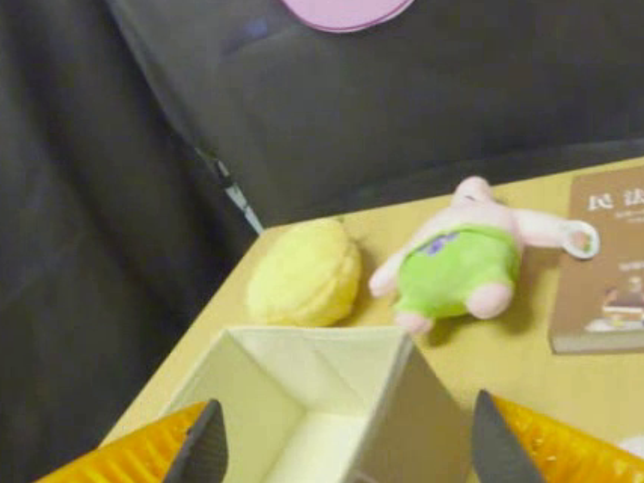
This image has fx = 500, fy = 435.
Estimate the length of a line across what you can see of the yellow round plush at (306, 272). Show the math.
Real size: about 14.0 cm
Edge pixels: (254, 272), (359, 272)
Apparent size = 359 - 254 = 105 px
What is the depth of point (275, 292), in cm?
61.1
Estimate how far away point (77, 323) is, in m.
0.78
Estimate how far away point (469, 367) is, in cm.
46.7
